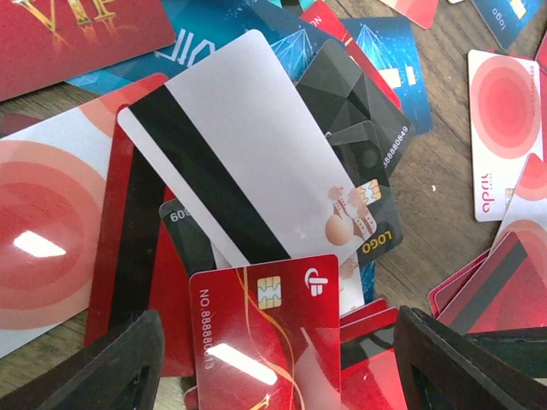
- distance from camera to the red chip card seen at 256,307? Give it in m. Tell me briefly.
- Around 0.114 m.
- distance from camera to the black card marked LOGO seen at 376,201? Give it in m. Tell me briefly.
- Around 0.134 m.
- distance from camera to the surface at 86,225? Give it in m. Tell me briefly.
- Around 0.100 m.
- distance from camera to the surface at 302,101? Give it in m. Tell me briefly.
- Around 0.118 m.
- distance from camera to the surface at 517,143? Give it in m. Tell me briefly.
- Around 0.176 m.
- distance from camera to the surface at 149,242? Give it in m. Tell me briefly.
- Around 0.104 m.
- Let me know the depth of the surface at 426,67. Give it in m. Tell me briefly.
- Roughly 0.156 m from the viewpoint.
